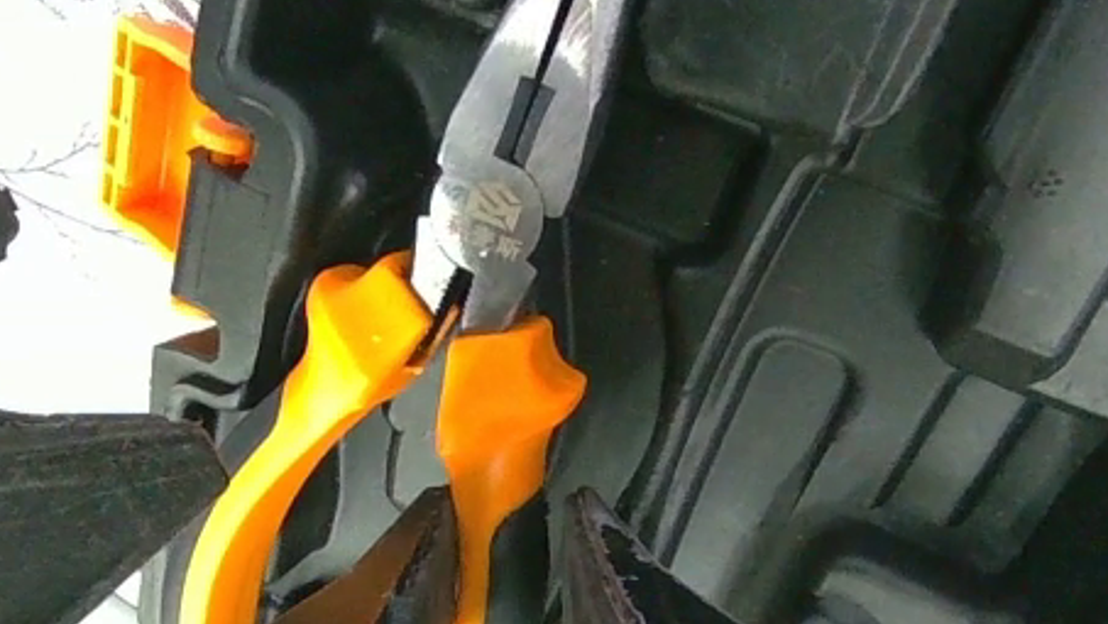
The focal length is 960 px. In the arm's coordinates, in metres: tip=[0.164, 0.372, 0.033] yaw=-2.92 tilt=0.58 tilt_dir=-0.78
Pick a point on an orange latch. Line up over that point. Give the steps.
Orange latch: at (157, 121)
Going straight down, the gripper lands at: (508, 509)
Gap right in the image ≈ -0.075 m
Gap up in the image ≈ 0.055 m
Image right, in the arm's axes = (cos(yaw), sin(yaw)) = (cos(-2.92), sin(-2.92)) = (-0.976, -0.220)
Image up, in the arm's axes = (-sin(yaw), cos(yaw)) = (0.220, -0.976)
Move = gap right × image right + gap up × image up = -0.075 × (-0.976, -0.220) + 0.055 × (0.220, -0.976) = (0.085, -0.037) m
Goal = tip + move = (0.164, 0.372) + (0.085, -0.037) = (0.249, 0.335) m
Length of the move = √(0.085² + (-0.037)²) = 0.093 m
Lined up before moving (within 0.02 m)? 0.093 ≥ 0.02, so no
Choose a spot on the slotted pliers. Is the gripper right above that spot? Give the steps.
Slotted pliers: at (522, 128)
Going straight down, the gripper lands at: (508, 509)
Gap right in the image ≈ 0.004 m
Gap up in the image ≈ 0.059 m
Image right, in the arm's axes = (cos(yaw), sin(yaw)) = (cos(-2.92), sin(-2.92)) = (-0.976, -0.220)
Image up, in the arm's axes = (-sin(yaw), cos(yaw)) = (0.220, -0.976)
Move = gap right × image right + gap up × image up = 0.004 × (-0.976, -0.220) + 0.059 × (0.220, -0.976) = (0.009, -0.058) m
Goal = tip + move = (0.164, 0.372) + (0.009, -0.058) = (0.173, 0.314) m
Length of the move = √(0.009² + (-0.058)²) = 0.059 m
Lined up (within 0.02 m)? 0.059 ≥ 0.02, so no
